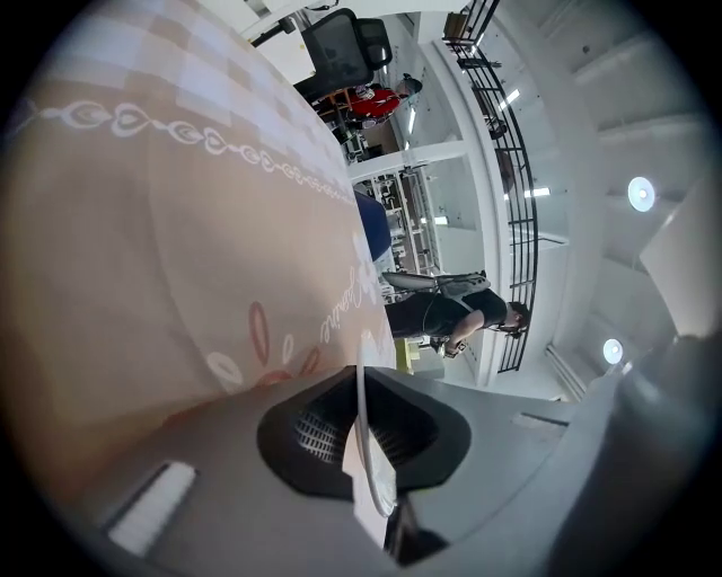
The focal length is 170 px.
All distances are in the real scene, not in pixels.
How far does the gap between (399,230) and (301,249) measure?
115.49 inches

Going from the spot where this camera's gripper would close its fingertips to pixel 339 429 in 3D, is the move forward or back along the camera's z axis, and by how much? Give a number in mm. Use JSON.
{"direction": "back", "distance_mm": 27}

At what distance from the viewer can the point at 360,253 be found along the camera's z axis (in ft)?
1.149

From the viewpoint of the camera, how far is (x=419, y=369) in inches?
164.56

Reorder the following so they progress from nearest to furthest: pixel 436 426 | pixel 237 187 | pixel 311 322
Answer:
pixel 436 426
pixel 237 187
pixel 311 322

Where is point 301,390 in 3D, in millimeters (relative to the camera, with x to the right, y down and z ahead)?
(-29, 52, 73)

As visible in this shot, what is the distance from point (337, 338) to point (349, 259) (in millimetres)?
134

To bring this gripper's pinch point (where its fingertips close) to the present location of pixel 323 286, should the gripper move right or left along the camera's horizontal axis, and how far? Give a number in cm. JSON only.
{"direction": "left", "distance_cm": 4.5}

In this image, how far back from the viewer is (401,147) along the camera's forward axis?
11.582 ft

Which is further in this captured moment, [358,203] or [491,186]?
[491,186]

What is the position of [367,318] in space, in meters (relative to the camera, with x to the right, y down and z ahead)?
(0.011, 0.059, 0.296)

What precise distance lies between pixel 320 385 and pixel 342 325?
0.111 meters

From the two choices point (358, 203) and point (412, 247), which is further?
point (412, 247)

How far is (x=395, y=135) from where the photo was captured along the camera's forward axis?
3.446 meters

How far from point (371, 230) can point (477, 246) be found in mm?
2799

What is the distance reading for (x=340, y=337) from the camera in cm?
17.7

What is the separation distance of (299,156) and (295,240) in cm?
11.5

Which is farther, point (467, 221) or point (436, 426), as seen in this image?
point (467, 221)

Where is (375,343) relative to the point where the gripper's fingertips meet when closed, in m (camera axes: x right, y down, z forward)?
(0.019, 0.058, 0.206)

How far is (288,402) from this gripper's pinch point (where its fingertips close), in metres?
0.062

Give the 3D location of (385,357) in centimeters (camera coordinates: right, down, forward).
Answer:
(5.7, 17.1, 37.9)

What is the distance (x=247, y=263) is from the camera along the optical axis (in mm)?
84

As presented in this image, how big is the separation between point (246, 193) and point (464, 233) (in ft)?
12.795

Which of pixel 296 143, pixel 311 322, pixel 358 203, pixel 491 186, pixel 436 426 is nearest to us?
pixel 436 426

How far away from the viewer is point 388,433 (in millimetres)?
75

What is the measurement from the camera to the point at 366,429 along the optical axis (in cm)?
8.7

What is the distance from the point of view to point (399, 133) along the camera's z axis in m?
3.403
